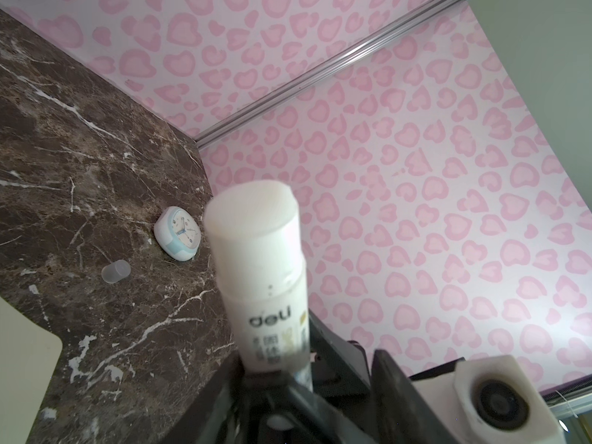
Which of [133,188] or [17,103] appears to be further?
[133,188]

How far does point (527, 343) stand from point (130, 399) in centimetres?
85.1

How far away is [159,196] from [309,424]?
56.5 cm

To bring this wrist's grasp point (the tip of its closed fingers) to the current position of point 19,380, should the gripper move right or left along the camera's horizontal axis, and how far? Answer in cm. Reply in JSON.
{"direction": "left", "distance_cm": 26.4}

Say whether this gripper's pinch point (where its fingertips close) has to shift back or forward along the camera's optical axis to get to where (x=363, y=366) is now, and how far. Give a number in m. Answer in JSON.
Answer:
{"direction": "forward", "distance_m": 0.037}

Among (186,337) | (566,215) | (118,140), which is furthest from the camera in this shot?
(566,215)

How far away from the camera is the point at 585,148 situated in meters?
0.589

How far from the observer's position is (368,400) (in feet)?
0.434

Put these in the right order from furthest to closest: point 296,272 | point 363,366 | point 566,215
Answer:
point 566,215 → point 363,366 → point 296,272

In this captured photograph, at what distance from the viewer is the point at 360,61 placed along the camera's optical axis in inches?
30.75

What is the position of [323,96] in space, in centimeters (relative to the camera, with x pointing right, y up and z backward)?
(9.0, 38.0, -80.0)

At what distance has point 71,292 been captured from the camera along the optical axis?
0.322m

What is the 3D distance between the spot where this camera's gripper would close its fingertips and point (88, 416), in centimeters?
34.0

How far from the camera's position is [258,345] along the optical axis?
7.5 cm

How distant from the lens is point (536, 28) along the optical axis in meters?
0.594

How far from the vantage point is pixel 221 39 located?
23.32 inches

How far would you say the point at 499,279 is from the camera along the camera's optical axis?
638mm

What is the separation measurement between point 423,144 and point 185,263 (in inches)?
27.66

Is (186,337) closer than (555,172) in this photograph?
Yes

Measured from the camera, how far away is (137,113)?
59.4 cm

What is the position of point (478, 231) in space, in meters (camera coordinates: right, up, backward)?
(0.507, -0.026, -0.663)

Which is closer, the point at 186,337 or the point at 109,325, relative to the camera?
the point at 109,325

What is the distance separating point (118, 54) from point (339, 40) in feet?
1.843

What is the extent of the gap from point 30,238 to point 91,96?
0.304 metres

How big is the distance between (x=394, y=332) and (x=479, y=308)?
9.05 inches

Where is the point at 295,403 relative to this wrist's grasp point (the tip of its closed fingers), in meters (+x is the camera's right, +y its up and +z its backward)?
(-0.004, -0.003, 0.016)

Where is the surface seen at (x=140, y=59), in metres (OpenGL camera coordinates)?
(-0.342, 0.336, -0.566)
